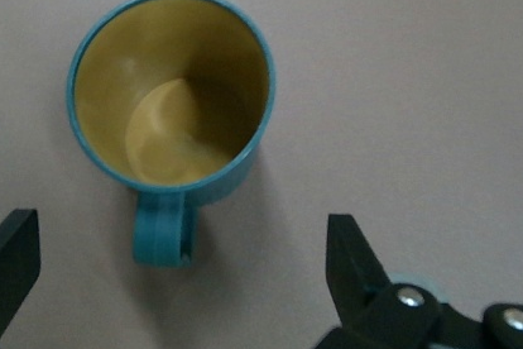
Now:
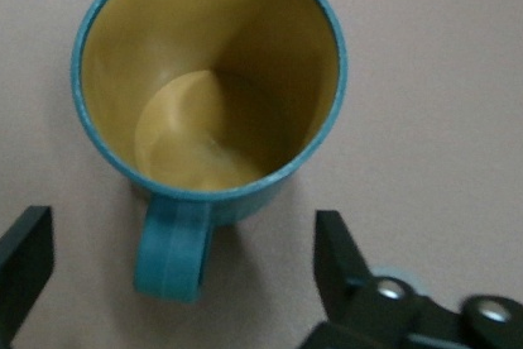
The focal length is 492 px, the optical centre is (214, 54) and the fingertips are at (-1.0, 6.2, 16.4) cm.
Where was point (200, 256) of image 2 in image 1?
[181, 233]
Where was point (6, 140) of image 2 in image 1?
[18, 158]
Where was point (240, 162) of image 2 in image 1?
[214, 152]
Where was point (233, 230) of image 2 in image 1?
[214, 209]
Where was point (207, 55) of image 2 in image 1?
[178, 67]
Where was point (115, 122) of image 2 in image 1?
[106, 136]
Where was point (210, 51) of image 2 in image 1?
[179, 64]
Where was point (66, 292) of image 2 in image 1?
[84, 274]
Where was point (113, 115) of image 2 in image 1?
[104, 131]
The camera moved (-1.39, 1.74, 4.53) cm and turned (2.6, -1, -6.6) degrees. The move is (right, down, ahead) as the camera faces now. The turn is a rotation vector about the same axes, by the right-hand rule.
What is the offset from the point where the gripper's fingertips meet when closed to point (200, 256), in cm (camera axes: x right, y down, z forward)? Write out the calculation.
Same point in image 1: (181, 233)
Lens distortion: small
Corrected for the turn = (181, 233) rotated by (-2.6, 1, 6.6) degrees = (167, 254)
Shift in x = 167 - 200 = -33 px
Pixels from centre = 167 - 214 = -47 px
Depth = (focal length * move right - pixels from centre * move ahead) / shift = (492 * (-1.39) - (-47) * 4.53) / (-33) = (-683.88 - (-212.91)) / (-33) = -470.97 / (-33) = 14.3 cm
Right of the camera = (x - centre x) * depth / focal length = (200 - 214) * 14.3 / 492 = -0.4 cm
Down from the camera = (y - centre y) * depth / focal length = (256 - 54) * 14.3 / 492 = 5.9 cm
Offset = (right, down, depth) - fingertips = (-0.4, 5.9, 14.3) - (-1.0, 6.2, 16.4) = (0.6, -0.3, -2.1) cm
Between the fingers? yes
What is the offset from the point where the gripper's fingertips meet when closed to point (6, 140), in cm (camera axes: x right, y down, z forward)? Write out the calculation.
Same point in image 1: (18, 158)
Lens distortion: small, but the shift is too small to rely on once the turn is undone
Estimated depth ~ 23.3 cm
Right of the camera = (x - centre x) * depth / focal length = (6 - 214) * 23.3 / 492 = -9.9 cm
Down from the camera = (y - centre y) * depth / focal length = (140 - 54) * 23.3 / 492 = 4.1 cm
Offset = (right, down, depth) - fingertips = (-9.9, 4.1, 23.3) - (-1.0, 6.2, 16.4) = (-8.9, -2.1, 6.9) cm
Between the fingers? no
